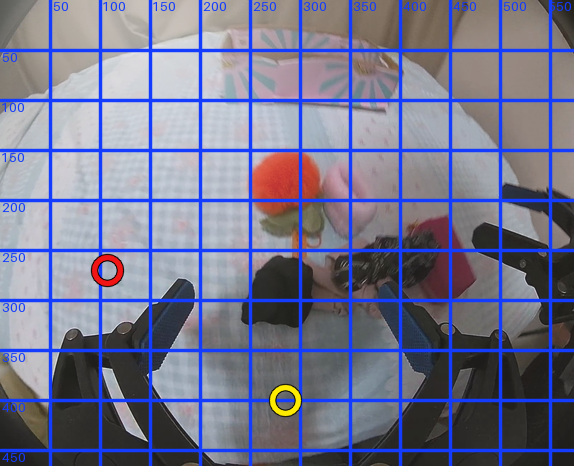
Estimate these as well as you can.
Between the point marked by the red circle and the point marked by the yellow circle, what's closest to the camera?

the point marked by the yellow circle

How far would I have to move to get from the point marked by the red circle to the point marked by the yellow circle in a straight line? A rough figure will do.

0.25 m

